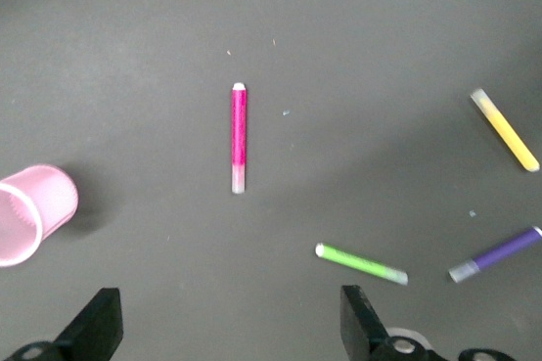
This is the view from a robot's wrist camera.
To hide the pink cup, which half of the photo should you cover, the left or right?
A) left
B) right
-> A
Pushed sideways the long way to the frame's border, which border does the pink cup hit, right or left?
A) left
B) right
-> B
